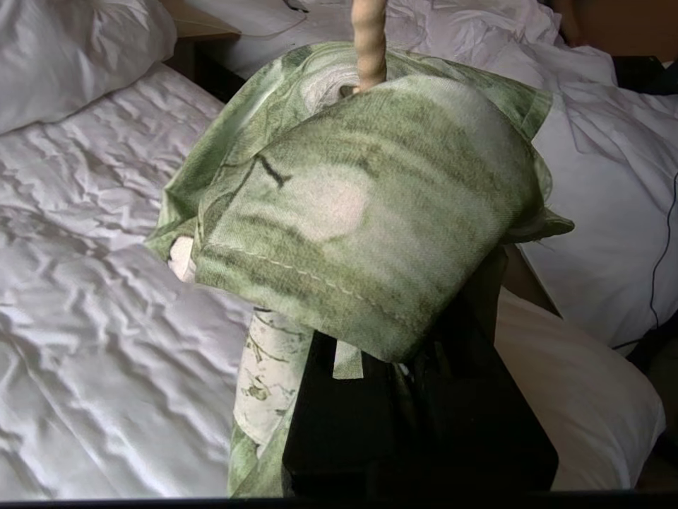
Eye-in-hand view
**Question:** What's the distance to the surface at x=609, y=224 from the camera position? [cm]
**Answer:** 104.6 centimetres

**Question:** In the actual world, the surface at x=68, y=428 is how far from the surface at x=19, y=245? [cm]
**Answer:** 28.5 centimetres

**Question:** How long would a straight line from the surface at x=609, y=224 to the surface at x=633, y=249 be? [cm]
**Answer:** 7.8 centimetres

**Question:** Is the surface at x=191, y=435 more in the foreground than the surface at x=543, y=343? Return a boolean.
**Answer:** True

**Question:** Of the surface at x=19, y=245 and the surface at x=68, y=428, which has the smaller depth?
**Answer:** The surface at x=68, y=428

